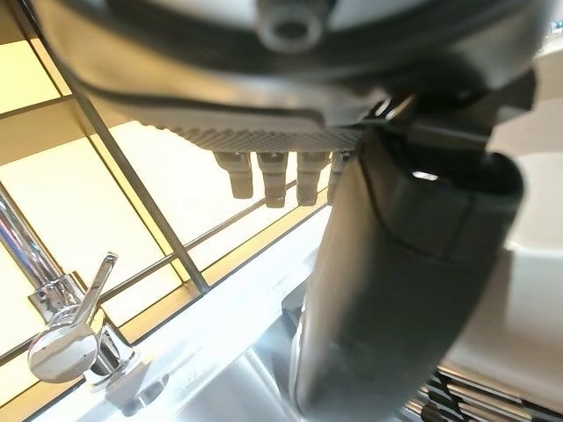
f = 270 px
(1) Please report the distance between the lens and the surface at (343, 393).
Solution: 8.0 cm.
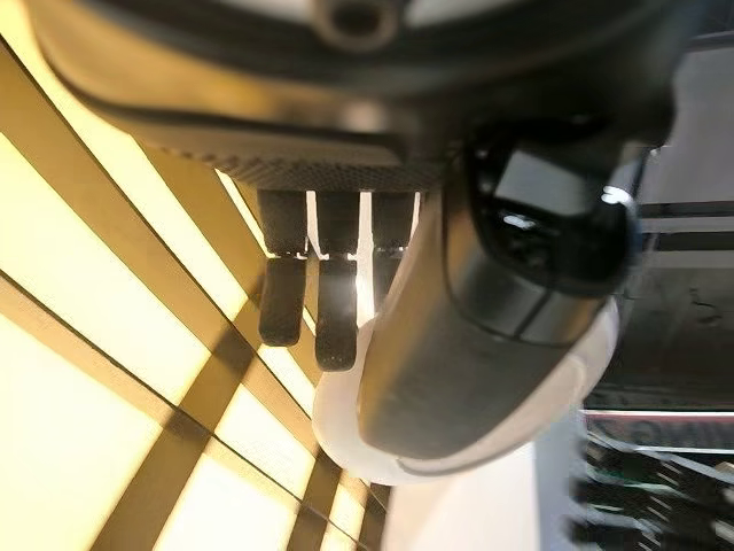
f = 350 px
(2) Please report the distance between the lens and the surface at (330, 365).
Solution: 14.8 cm.
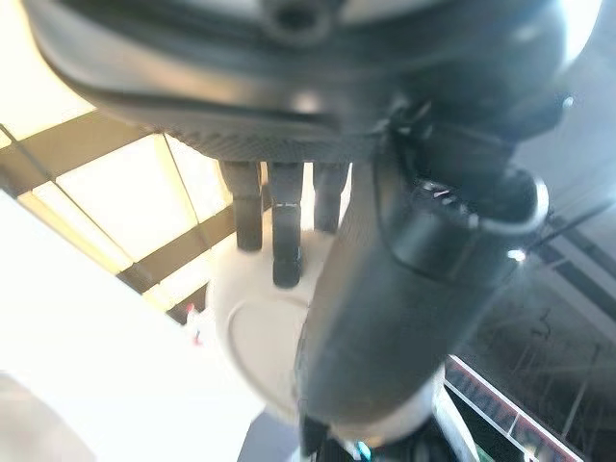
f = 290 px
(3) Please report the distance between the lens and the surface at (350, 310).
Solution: 7.5 cm.
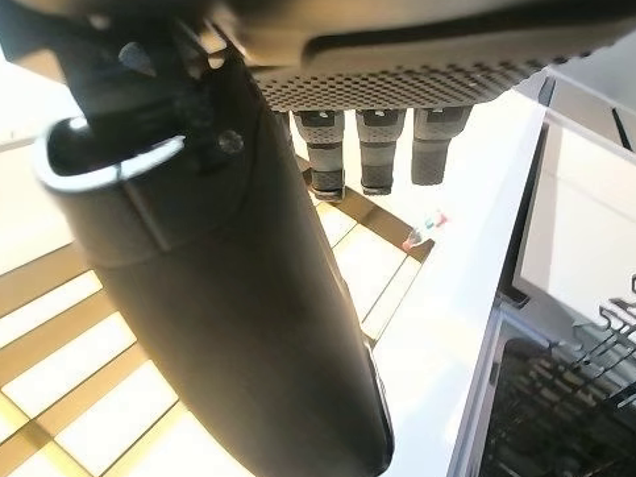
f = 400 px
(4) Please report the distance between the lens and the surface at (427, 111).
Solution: 11.8 cm.
